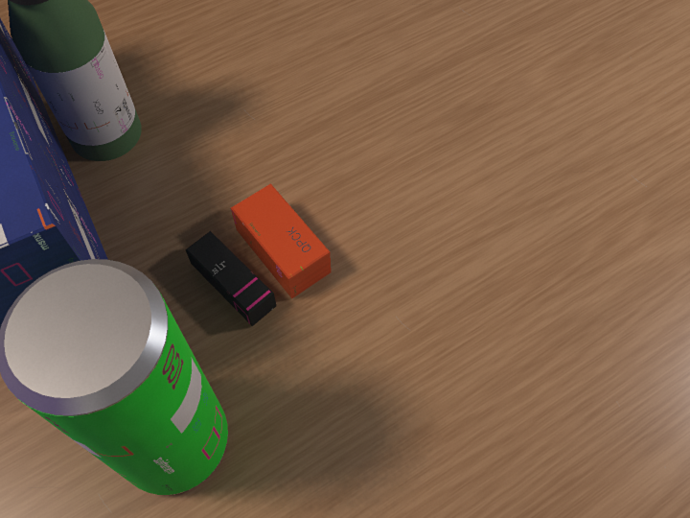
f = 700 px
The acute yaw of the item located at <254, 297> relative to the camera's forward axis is 43 degrees.
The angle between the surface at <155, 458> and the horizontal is 90 degrees.
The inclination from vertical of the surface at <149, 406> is 0 degrees.
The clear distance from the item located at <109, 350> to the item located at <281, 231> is 65 millimeters.
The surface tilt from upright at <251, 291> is 90 degrees.
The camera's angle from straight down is 29 degrees.
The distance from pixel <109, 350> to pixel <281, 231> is 159 millimeters.
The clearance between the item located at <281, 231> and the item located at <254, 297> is 9 millimeters.
